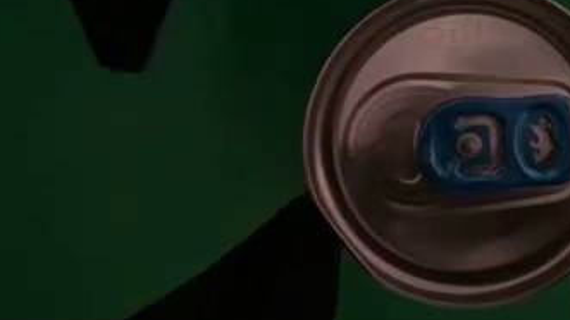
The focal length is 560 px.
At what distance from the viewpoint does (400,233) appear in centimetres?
8.4

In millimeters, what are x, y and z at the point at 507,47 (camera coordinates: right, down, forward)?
(32, -16, 76)

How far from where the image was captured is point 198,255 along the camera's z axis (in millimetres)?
224

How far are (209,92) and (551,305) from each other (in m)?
0.161

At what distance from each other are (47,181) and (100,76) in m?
0.043

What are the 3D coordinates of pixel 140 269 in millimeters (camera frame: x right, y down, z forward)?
(-52, 40, 226)

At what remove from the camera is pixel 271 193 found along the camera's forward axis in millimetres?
218

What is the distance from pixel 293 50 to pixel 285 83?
0.013m

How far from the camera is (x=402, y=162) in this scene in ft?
0.277

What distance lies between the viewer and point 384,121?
0.279ft

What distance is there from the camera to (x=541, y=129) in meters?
0.077

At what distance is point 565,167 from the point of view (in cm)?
7.8

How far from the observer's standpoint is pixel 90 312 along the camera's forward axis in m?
0.230

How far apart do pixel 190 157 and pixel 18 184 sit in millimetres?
62

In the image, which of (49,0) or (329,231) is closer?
(329,231)

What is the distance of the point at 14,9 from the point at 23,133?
4.4 centimetres

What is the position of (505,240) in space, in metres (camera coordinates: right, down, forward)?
(0.034, 0.012, 0.082)

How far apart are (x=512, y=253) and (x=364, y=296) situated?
146 mm

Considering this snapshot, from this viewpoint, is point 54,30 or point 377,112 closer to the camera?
point 377,112

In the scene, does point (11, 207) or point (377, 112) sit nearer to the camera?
point (377, 112)

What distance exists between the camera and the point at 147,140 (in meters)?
0.218
